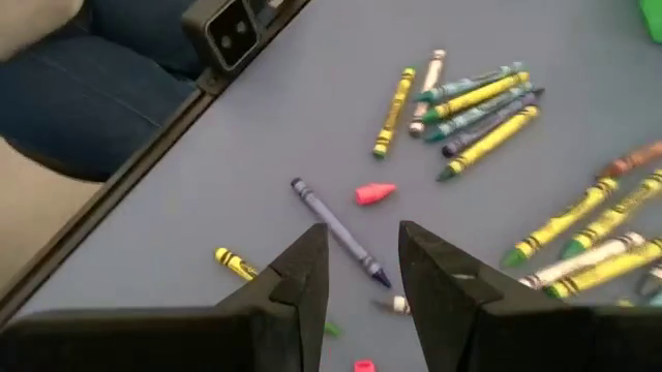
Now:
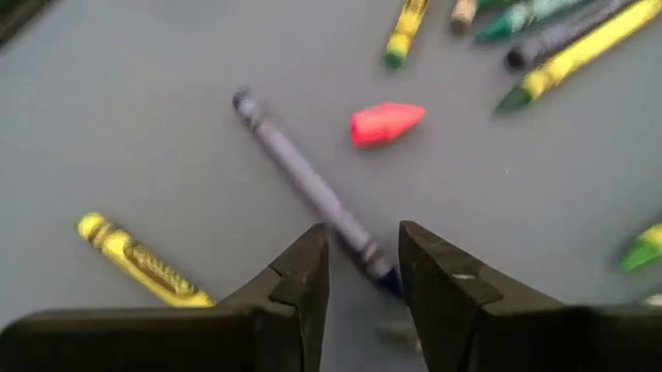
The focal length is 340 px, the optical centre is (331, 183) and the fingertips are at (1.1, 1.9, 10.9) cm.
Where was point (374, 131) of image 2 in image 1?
[369, 197]
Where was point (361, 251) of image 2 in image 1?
[362, 259]
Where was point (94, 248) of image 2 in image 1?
[223, 265]
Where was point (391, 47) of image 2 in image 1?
[376, 149]
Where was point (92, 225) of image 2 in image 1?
[222, 253]
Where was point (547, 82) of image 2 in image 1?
[465, 163]
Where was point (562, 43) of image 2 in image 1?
[471, 141]
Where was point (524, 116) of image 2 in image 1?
[453, 183]
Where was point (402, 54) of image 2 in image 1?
[383, 153]
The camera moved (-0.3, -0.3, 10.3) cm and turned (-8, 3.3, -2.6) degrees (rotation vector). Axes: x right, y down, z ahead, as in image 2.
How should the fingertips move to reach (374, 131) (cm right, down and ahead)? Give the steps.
In image 1: (369, 197)
Lens distortion: small
With the camera's turn undone = (369, 197) rotated by (8, -3.3, 2.6) degrees = (350, 151)
Shift in x = 350 - 374 = -24 px
Pixels from centre = 350 - 331 = 19 px
Depth = (focal length · move right - pixels from centre · move ahead) / shift = (340 · (-0.3) - 19 · 10.3) / (-24) = (-102 - 195.7) / (-24) = -297.7 / (-24) = 12.4 cm
Right of the camera = (x - centre x) · depth / focal length = (374 - 331) · 12.4 / 340 = 1.6 cm
Down from the camera = (y - centre y) · depth / focal length = (131 - 183) · 12.4 / 340 = -1.9 cm
From the fingertips = (right, down, depth) - fingertips = (1.6, -1.9, 12.4) - (1.1, 1.9, 10.9) = (0.5, -3.8, 1.5) cm
Between the fingers? no
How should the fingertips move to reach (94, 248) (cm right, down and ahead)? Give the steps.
In image 1: (223, 265)
Lens distortion: small
With the camera's turn undone = (223, 265) rotated by (8, -3.3, 2.6) degrees = (201, 212)
Shift in x = 201 - 94 = 107 px
Pixels from centre = 201 - 331 = -130 px
Depth = (focal length · move right - pixels from centre · move ahead) / shift = (340 · (-0.3) - (-130) · 10.3) / 107 = (-102 - (-1339)) / 107 = 1237 / 107 = 11.6 cm
Right of the camera = (x - centre x) · depth / focal length = (94 - 331) · 11.6 / 340 = -8.1 cm
Down from the camera = (y - centre y) · depth / focal length = (248 - 183) · 11.6 / 340 = 2.2 cm
From the fingertips = (right, down, depth) - fingertips = (-8.1, 2.2, 11.6) - (1.1, 1.9, 10.9) = (-9.2, 0.3, 0.7) cm
Between the fingers? no
